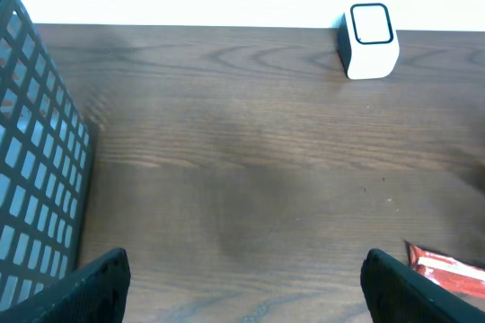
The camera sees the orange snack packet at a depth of 14 inches.
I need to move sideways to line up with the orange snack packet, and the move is 12 inches right.
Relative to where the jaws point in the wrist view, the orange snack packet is 9 inches down.
